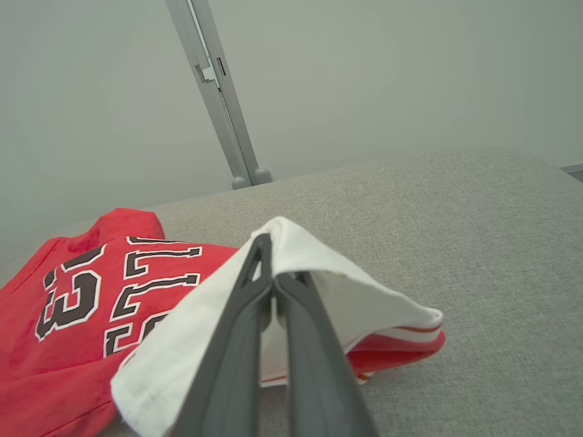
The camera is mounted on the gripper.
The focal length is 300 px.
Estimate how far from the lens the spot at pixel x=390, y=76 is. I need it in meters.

0.624 m

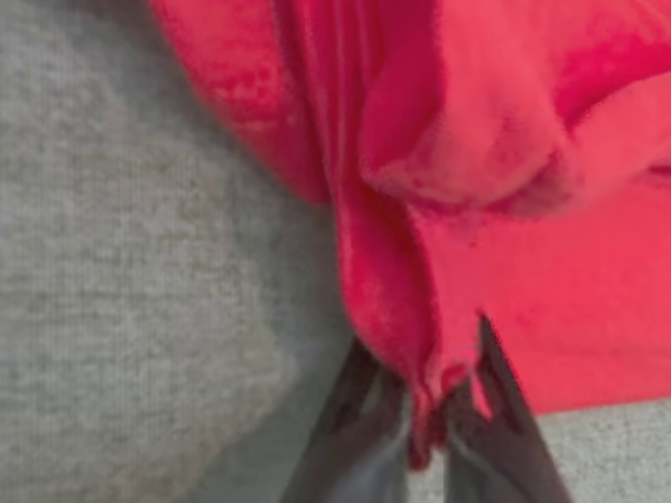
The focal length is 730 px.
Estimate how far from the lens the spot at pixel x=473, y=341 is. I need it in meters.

0.091 m

